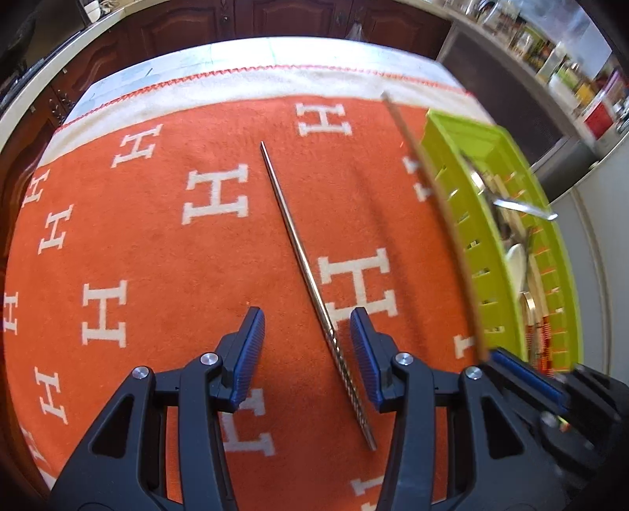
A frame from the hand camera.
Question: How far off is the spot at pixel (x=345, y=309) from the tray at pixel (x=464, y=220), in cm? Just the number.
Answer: 10.4

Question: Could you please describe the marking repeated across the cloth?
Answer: The cloth has a repeated pale letter H printed at various angles.

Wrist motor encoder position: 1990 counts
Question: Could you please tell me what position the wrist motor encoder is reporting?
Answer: The wrist motor encoder is reporting a position of 1990 counts.

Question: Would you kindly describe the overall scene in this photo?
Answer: The view looks down on a surface covered with an orange and white cloth in what appears to be a kitchen, with a slim metal stick lying near the middle and a green slotted tray of utensils on the right. Dark gripper fingers reach in from the bottom, and wooden cabinets and a cluttered counter can be seen in the background.

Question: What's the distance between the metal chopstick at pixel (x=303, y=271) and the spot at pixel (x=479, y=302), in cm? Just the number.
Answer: 12.6

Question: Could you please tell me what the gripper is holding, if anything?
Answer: The gripper's fingers are open and do not appear to be holding anything.

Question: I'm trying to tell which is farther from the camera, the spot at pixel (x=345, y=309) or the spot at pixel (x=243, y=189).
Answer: spot at pixel (x=243, y=189)

